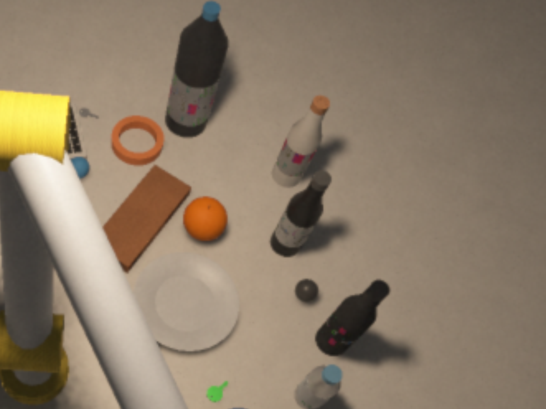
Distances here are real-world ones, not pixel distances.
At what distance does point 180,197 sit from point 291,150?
22.2 centimetres

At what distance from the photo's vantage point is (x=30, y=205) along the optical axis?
0.752 metres

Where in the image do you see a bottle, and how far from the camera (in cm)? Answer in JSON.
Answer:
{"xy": [197, 73], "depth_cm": 132.5}

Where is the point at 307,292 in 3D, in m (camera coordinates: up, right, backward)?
(-0.159, 0.060, -1.330)

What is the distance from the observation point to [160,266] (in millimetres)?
1312

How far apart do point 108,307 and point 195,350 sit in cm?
51.8

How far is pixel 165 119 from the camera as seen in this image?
148.7 centimetres

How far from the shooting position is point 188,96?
4.526 ft

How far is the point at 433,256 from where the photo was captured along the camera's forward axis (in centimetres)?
148.2

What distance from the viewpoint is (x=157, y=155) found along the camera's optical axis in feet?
4.715

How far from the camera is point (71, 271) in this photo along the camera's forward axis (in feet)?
2.449

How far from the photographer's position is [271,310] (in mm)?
1337

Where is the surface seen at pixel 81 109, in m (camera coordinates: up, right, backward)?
(0.197, -0.389, -1.458)
